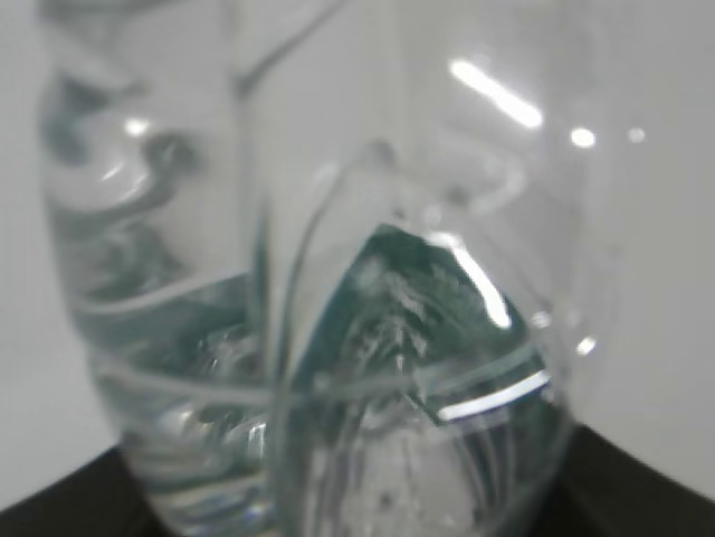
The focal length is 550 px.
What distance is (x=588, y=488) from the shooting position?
6.7cm

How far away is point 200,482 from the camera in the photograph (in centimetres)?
8.2

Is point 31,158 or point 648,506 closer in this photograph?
point 648,506

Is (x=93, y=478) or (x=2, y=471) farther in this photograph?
(x=2, y=471)

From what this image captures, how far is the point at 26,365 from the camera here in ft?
0.882

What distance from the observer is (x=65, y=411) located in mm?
297

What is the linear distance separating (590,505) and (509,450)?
0.024 m

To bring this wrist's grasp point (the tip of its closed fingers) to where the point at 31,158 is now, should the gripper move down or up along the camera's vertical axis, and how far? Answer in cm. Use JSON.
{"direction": "up", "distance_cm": 7.0}

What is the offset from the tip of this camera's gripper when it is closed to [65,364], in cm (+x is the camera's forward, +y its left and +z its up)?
(17.4, 15.6, -3.7)

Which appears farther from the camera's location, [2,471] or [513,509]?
[2,471]

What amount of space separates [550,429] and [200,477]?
0.053 metres

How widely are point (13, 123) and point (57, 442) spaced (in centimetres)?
16.4

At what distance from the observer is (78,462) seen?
306mm

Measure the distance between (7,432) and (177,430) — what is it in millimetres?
228

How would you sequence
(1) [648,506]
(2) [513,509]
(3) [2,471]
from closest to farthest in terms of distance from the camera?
(1) [648,506]
(2) [513,509]
(3) [2,471]

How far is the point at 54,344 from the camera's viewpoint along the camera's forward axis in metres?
0.287

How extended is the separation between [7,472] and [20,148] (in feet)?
0.503

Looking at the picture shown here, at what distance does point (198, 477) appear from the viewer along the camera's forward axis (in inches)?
3.20

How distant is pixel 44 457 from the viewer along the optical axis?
28.1 cm

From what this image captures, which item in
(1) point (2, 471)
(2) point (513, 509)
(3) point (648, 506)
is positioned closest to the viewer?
(3) point (648, 506)

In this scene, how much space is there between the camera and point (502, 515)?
92 millimetres

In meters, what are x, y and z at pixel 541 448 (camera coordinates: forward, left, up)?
(0.078, -0.026, -0.028)

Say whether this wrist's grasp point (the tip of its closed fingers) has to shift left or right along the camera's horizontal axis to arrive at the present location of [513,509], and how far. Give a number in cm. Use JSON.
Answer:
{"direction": "right", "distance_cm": 2.5}

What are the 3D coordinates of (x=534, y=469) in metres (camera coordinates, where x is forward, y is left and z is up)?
(0.076, -0.024, -0.030)

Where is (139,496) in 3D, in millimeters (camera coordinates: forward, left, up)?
(67, 27, -30)

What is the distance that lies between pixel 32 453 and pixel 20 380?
0.039m

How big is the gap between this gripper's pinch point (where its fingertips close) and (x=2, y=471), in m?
0.225
